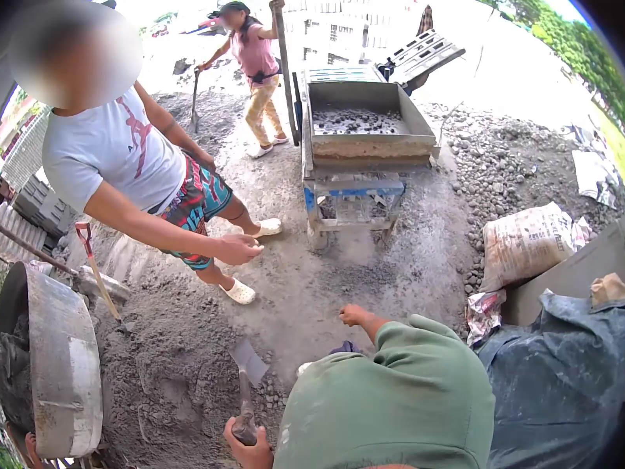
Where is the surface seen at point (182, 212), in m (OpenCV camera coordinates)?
(-0.434, -0.079, 0.720)

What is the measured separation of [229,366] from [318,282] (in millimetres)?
751

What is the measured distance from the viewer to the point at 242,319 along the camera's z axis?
140.2 cm

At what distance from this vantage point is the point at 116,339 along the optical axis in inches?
39.33

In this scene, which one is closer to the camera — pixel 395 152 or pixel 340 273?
pixel 395 152

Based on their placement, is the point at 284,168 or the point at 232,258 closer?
the point at 232,258

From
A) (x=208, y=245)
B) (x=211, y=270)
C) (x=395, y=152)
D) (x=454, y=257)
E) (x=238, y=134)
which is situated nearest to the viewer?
(x=208, y=245)

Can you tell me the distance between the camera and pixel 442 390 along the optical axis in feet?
0.486

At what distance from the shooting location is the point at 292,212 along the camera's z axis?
1.757 meters

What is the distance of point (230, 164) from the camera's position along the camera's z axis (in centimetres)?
208.8

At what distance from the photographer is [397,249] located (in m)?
1.542

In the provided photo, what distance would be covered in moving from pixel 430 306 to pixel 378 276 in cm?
40.7

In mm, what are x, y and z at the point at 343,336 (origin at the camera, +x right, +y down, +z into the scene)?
(190, 606, 1339)

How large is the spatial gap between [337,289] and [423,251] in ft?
2.130

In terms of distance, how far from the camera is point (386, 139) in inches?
29.24

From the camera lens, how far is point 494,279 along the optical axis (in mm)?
1202

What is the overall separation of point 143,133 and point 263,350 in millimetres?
1272

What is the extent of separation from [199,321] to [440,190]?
2016 mm

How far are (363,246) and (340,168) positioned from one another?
32.12 inches

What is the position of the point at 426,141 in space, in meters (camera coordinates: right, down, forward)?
(0.409, -0.334, 0.741)

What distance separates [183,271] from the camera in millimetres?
1600

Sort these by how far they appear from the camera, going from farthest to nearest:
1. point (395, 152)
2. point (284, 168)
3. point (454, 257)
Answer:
point (284, 168) → point (454, 257) → point (395, 152)
